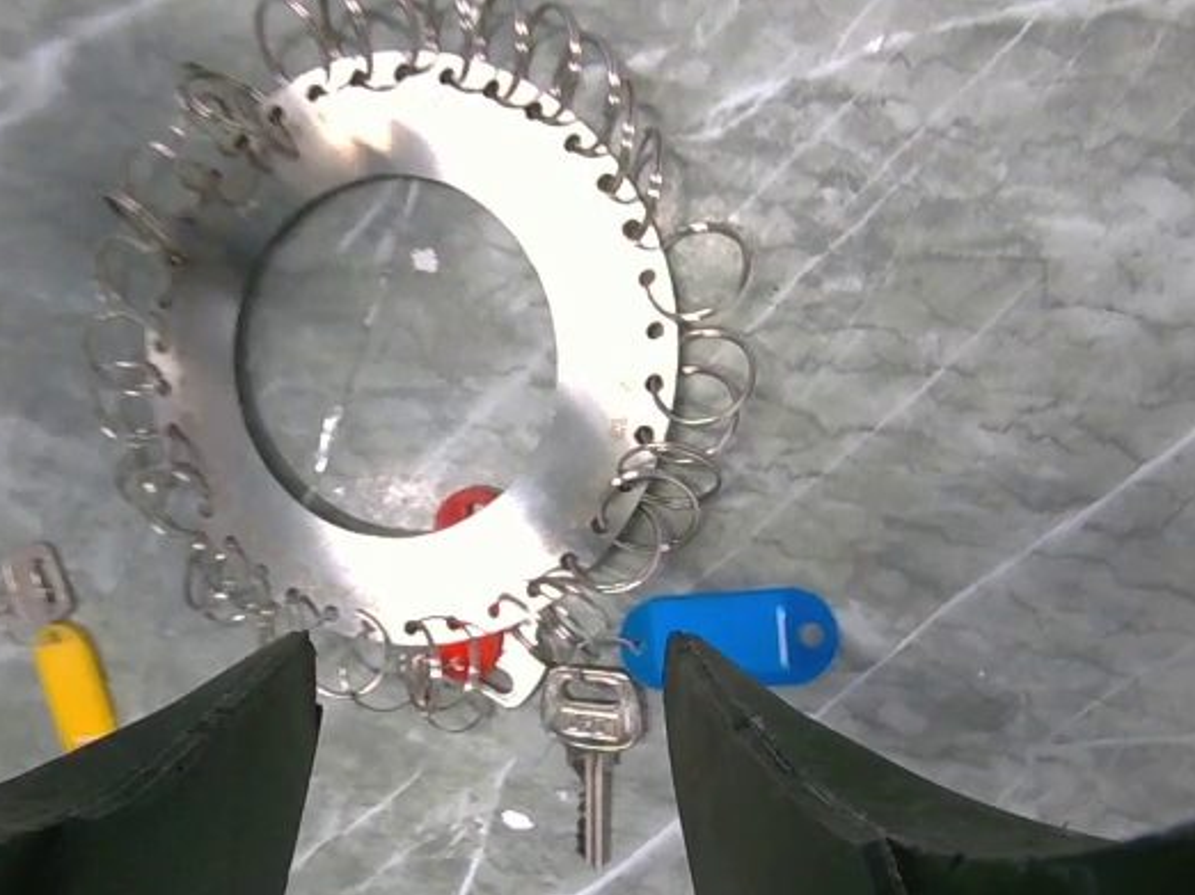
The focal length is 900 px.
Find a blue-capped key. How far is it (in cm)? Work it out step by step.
Location: (779, 632)
Edge pixels: (625, 639), (838, 635)
Span in the image = √((838 - 625)² + (639 - 635)²) = 213 px
Actual span ≈ 4.7 cm
Distance from the camera = focal length × actual span / span in the image = 900 × 4.7 / 213 = 19.9 cm
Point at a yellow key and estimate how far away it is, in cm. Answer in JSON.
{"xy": [67, 655], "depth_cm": 26.7}
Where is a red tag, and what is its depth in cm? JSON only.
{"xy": [472, 500], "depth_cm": 22.0}
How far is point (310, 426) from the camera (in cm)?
23.2
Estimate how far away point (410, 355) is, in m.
0.220
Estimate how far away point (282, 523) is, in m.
0.239
